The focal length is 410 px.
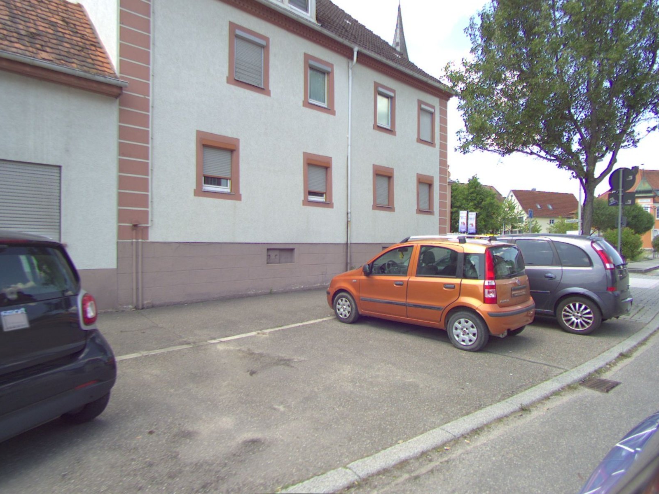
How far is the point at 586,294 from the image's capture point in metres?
7.04

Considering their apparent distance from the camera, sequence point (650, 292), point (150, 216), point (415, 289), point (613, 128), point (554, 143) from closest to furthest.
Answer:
point (415, 289) < point (150, 216) < point (613, 128) < point (554, 143) < point (650, 292)

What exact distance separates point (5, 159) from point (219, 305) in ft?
15.0

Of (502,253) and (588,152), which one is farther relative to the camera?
(588,152)

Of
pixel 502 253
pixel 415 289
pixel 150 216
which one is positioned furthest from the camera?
pixel 150 216

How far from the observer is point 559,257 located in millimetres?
7167

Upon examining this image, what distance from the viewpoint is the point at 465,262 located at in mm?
7026

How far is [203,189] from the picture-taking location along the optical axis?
9150 millimetres

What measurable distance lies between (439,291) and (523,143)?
5.55m

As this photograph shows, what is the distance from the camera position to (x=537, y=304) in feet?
20.2

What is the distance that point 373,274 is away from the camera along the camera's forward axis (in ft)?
22.9

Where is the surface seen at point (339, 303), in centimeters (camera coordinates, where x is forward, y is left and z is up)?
(757, -17, -100)

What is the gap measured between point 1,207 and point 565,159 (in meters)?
11.8

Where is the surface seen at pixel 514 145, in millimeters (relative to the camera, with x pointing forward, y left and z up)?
(9825, -4285, 2269)

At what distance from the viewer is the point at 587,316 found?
6.97m

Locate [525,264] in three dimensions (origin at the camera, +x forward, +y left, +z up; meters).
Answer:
(6.37, -2.93, -0.25)

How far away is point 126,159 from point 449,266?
6.43 metres

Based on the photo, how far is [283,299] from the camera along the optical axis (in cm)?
959

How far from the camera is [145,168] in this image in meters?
8.21

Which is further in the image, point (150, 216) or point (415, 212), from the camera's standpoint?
point (415, 212)

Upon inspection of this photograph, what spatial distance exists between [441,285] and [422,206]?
10072 millimetres

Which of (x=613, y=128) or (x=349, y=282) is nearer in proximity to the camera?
(x=349, y=282)

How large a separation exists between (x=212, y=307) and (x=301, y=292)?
2.89m
